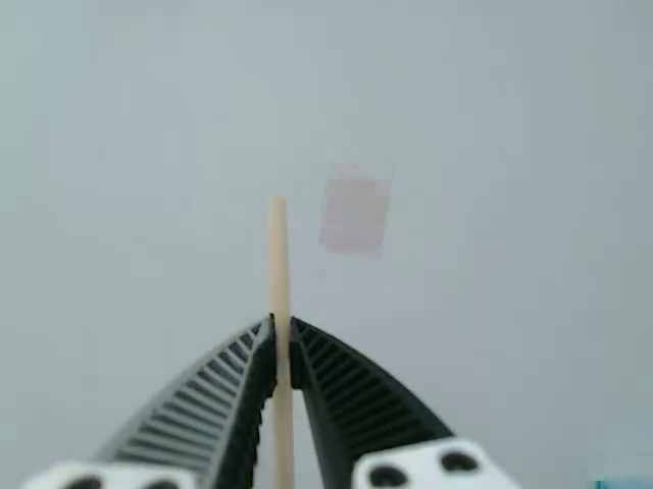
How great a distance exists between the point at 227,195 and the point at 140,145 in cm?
7.4

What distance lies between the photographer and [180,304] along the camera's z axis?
1.191ft

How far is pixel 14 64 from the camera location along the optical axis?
0.32 meters

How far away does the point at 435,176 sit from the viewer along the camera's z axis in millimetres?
400

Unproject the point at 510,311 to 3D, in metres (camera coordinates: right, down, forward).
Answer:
(0.170, 0.059, 0.426)

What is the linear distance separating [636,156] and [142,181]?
424 millimetres

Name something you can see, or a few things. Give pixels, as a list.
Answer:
- wooden chopstick [275, 254]

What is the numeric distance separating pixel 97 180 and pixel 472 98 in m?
0.31

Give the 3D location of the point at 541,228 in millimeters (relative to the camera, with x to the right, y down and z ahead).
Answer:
(194, -17, 417)

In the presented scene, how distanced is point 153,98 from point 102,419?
25.2 cm

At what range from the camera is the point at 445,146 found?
397 mm

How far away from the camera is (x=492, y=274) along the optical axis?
0.42m

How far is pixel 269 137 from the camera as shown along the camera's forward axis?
1.203ft

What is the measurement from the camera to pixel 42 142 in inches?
13.43

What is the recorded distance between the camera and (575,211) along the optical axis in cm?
41.7
